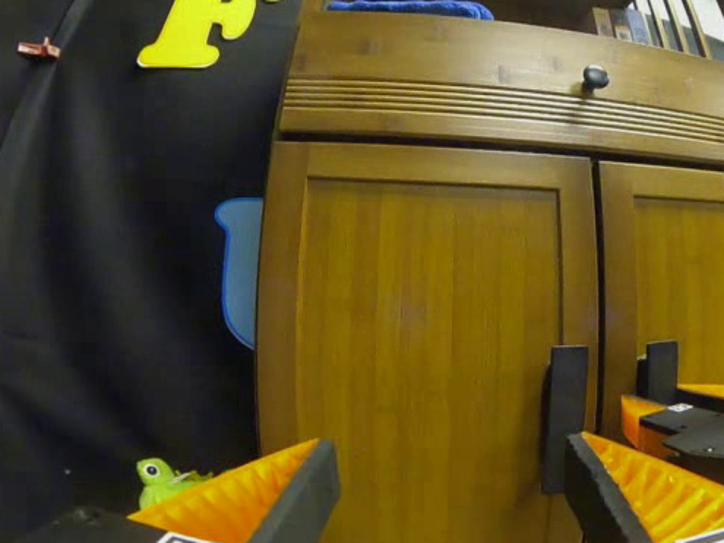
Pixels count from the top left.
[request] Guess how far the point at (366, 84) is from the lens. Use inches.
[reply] About 15.4 in.
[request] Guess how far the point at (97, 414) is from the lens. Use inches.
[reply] It's 30.7 in away.
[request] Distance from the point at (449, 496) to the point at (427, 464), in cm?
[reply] The distance is about 4.4 cm.
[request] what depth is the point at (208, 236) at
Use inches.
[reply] It's 32.8 in away.
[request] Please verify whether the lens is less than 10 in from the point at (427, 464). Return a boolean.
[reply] False
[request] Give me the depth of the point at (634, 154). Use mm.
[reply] Its depth is about 372 mm.
